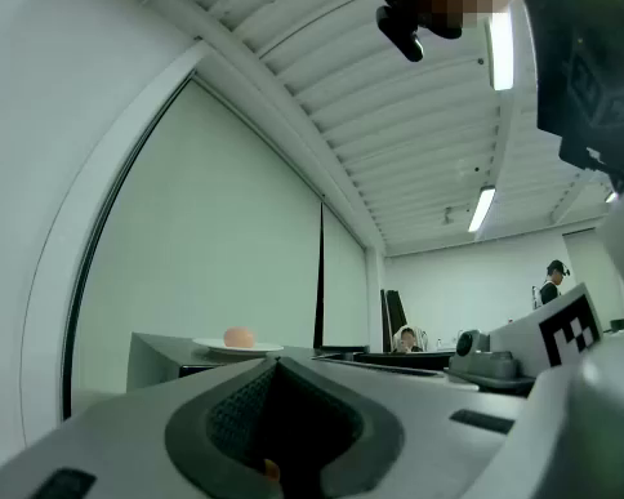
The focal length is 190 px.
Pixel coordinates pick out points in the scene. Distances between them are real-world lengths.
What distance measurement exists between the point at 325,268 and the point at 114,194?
1982 millimetres

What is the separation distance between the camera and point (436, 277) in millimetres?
4085

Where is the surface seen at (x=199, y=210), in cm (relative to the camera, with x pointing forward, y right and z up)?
(92.8, -59.8, 21.9)

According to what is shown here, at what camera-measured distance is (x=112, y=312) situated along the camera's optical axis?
47.4 centimetres

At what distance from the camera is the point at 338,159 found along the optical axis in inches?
96.10

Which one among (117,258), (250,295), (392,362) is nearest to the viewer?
(392,362)

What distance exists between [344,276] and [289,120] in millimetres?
2016

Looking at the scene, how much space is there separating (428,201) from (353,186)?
55.56 inches

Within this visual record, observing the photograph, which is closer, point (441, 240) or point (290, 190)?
point (290, 190)

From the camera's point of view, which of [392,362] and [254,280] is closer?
[392,362]

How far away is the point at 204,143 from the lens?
101.9cm

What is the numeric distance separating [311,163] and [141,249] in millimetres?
1825

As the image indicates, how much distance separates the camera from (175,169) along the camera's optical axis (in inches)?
32.43

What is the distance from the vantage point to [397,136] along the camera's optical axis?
82.09 inches

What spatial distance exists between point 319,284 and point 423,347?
1.887 meters

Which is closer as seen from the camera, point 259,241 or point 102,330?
point 102,330

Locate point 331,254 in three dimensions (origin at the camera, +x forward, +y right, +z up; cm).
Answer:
(245.8, 25.3, -6.4)

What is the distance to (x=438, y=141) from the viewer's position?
207.9cm

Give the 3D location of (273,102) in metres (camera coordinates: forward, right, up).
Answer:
(1.411, -0.276, 1.241)

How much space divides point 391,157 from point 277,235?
6.240 feet

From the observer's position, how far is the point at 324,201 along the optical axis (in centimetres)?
259.6

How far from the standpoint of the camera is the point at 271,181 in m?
1.613

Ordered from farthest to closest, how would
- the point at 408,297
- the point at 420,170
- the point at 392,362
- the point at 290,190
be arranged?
the point at 408,297
the point at 420,170
the point at 290,190
the point at 392,362
